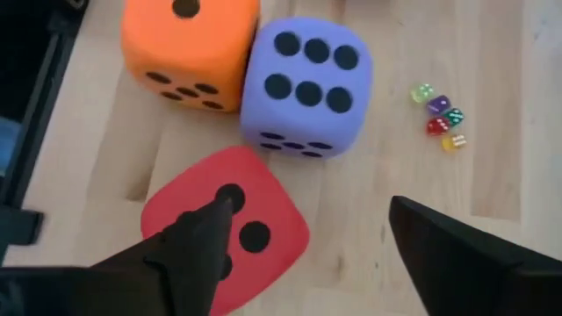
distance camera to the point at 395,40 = 275 mm
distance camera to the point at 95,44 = 247 mm
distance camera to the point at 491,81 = 278 mm
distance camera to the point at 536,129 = 273 mm
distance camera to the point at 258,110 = 174 mm
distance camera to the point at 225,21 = 175 mm
